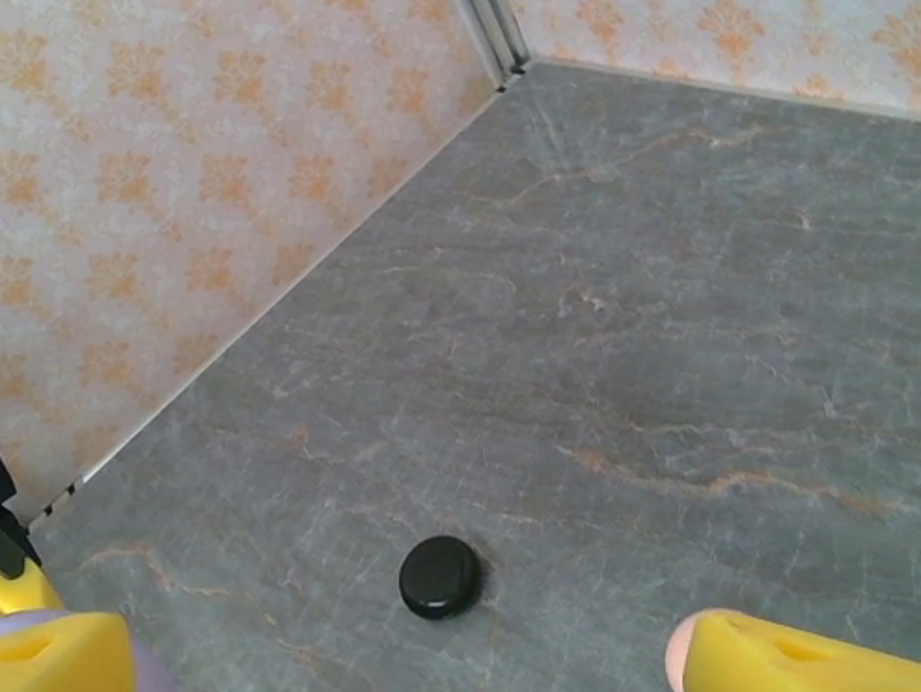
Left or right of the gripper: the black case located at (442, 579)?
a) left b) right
b

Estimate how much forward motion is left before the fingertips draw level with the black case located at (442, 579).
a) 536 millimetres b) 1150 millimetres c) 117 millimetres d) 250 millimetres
d

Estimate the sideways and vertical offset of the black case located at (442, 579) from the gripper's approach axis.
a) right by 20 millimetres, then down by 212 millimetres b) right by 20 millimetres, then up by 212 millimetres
a

